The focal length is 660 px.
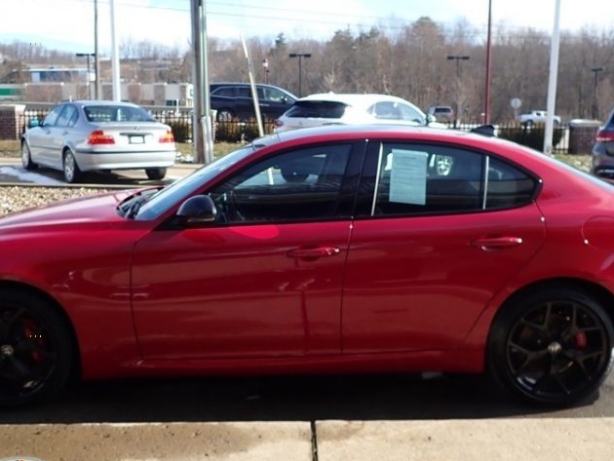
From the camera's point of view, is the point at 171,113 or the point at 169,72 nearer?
the point at 171,113

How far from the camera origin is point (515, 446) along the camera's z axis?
119 inches

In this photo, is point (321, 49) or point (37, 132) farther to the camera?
point (321, 49)

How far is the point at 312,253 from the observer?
11.0 feet

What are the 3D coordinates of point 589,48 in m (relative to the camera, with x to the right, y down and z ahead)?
(32.63, -21.10, 75.32)

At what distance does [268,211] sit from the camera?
352 cm

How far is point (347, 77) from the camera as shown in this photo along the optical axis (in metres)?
48.8

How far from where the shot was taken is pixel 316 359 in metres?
3.51

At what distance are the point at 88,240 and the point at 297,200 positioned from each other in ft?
3.65

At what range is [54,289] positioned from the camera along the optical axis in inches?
132

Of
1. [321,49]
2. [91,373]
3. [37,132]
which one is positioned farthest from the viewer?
[321,49]

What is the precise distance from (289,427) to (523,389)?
130cm

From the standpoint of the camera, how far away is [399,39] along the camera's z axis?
50.1 m

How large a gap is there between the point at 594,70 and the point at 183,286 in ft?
247

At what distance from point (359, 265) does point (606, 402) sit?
65.5 inches

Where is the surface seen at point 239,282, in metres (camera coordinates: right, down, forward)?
(-0.35, 0.26, 3.36)

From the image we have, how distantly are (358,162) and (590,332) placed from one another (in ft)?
5.04

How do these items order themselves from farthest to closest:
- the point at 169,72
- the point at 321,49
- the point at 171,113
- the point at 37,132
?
the point at 169,72, the point at 321,49, the point at 171,113, the point at 37,132

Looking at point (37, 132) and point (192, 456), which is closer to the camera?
point (192, 456)

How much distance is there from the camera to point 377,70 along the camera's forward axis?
4600cm

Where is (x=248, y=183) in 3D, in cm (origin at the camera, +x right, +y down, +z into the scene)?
(-32, -26, 357)

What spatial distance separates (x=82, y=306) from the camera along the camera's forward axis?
3.38 meters

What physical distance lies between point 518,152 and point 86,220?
244 centimetres
